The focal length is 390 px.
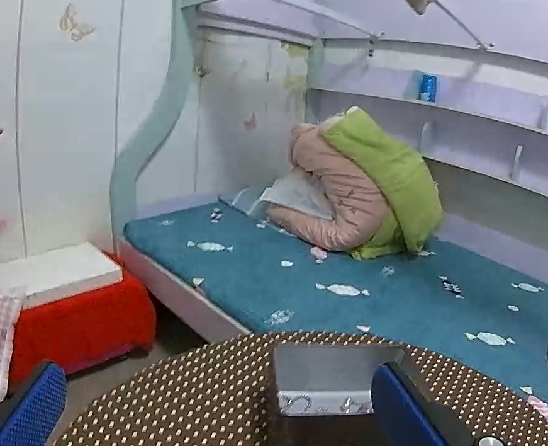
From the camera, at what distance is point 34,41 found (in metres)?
1.059

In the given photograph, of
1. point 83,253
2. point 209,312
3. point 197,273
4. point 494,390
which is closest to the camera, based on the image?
point 494,390

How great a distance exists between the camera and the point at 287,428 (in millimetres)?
281

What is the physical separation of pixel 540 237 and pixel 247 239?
129.5 cm

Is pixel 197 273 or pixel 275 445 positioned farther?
pixel 197 273

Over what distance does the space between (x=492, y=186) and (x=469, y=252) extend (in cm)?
32.5

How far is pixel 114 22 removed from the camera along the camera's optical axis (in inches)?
49.22

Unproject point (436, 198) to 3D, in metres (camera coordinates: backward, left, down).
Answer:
(-1.509, -0.678, -0.109)

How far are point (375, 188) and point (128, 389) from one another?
1227 mm

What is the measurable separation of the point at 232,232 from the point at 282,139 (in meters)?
0.748

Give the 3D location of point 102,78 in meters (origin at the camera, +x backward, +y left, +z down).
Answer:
(-1.296, 0.629, -0.565)

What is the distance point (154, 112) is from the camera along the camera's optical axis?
1.491 metres

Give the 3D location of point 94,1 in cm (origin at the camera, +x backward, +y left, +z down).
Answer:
(-116.4, 63.1, -85.2)

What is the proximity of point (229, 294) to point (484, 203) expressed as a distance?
1.235m

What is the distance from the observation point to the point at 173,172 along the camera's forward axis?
1.650m

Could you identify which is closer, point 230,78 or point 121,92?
point 121,92

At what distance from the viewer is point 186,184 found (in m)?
1.725

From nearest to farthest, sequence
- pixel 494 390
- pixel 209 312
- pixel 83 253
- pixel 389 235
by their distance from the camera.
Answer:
1. pixel 494 390
2. pixel 209 312
3. pixel 83 253
4. pixel 389 235

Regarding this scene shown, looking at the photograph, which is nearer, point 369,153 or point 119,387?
point 119,387

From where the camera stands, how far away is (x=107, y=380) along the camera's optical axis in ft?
3.990

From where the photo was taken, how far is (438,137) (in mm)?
1666

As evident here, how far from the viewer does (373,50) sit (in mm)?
1832

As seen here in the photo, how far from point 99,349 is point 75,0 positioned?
1.287 meters
